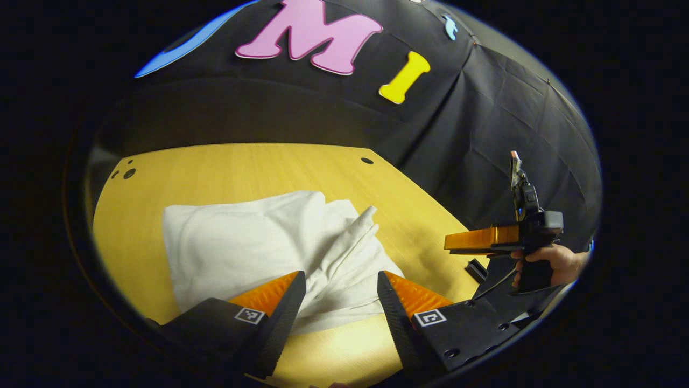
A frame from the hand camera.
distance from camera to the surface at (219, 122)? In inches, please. 12.2 inches
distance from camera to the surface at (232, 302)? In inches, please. 2.9 inches
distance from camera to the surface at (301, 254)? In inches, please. 9.3 inches
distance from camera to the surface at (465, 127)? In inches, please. 24.8 inches
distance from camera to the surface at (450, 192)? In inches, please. 30.8 inches
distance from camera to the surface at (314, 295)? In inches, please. 7.3 inches
